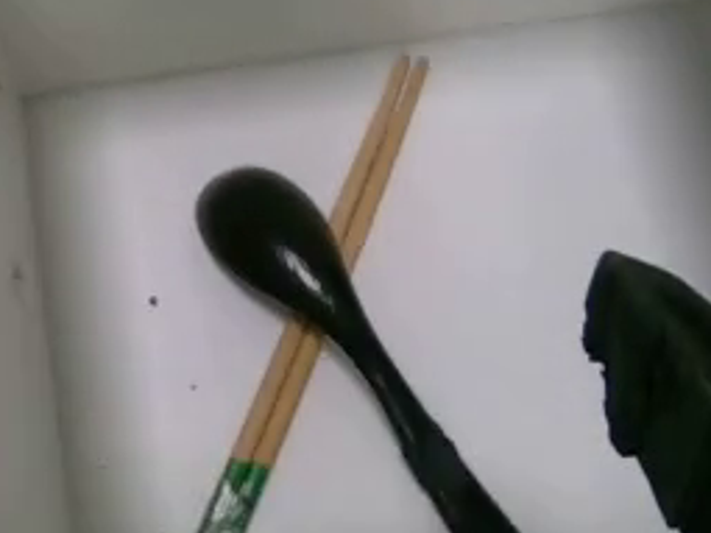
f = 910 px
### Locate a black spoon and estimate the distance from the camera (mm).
377,383, 279 millimetres

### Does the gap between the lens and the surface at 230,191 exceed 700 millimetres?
No.

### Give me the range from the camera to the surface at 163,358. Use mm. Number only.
292

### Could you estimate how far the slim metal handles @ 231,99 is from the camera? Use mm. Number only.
Not found.

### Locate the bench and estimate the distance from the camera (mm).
Not visible.

